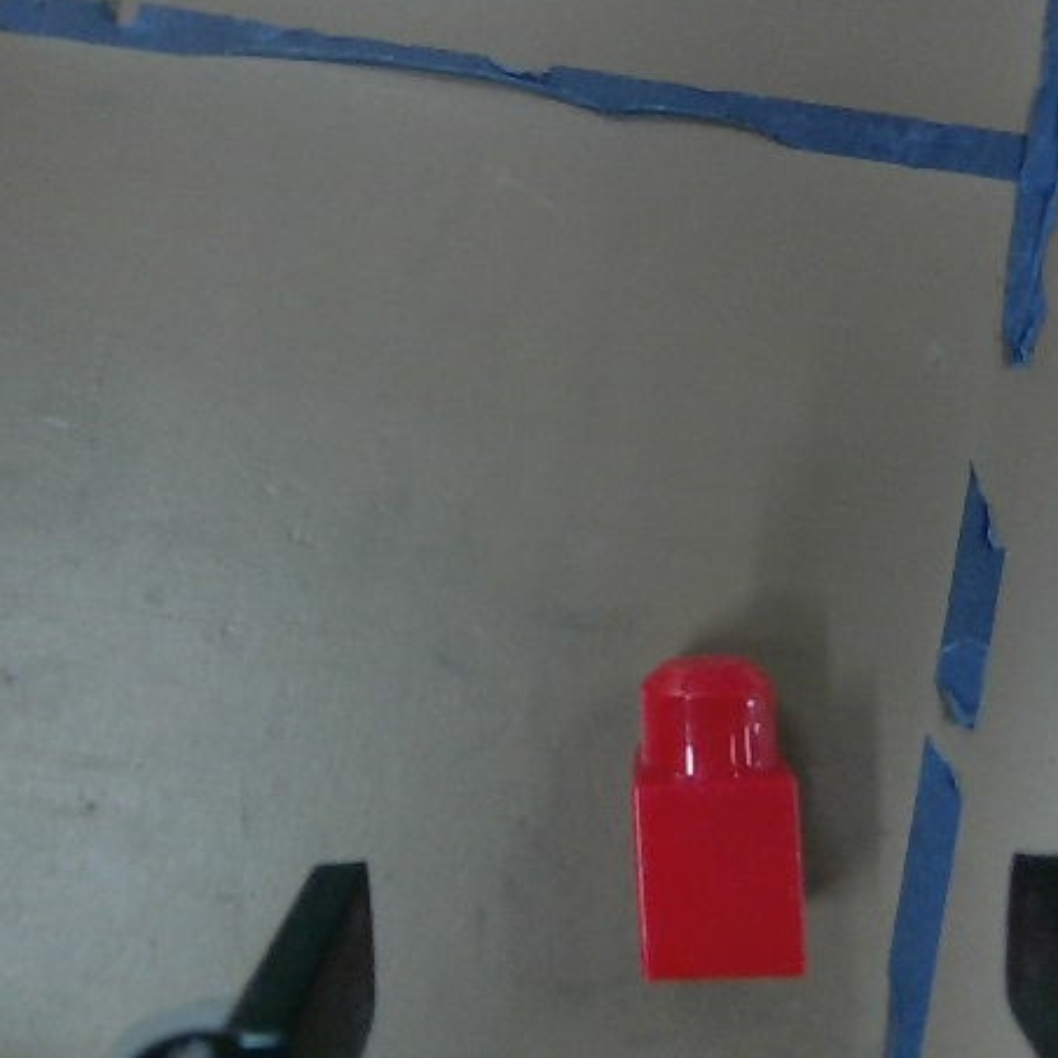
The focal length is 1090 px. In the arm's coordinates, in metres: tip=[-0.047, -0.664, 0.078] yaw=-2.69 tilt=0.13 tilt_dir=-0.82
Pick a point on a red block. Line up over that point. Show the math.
Red block: at (717, 850)
Spot straight below the gripper: (677, 806)
Error right in the image: about 0.007 m
Error up in the image: about -0.008 m
Image right, in the arm's axes = (cos(yaw), sin(yaw)) = (cos(-2.69), sin(-2.69)) = (-0.900, -0.436)
Image up, in the arm's axes = (-sin(yaw), cos(yaw)) = (0.436, -0.900)
Move = error right * image right + error up * image up = 0.007 * (-0.900, -0.436) + (-0.008) * (0.436, -0.900) = (-0.010, 0.004) m
New position = tip + move = (-0.047, -0.664) + (-0.010, 0.004) = (-0.057, -0.660) m
Length of the move = sqrt((-0.010)^2 + 0.004^2) = 0.011 m
Lined up to begin with (within 0.02 m)? 0.011 < 0.02, so yes
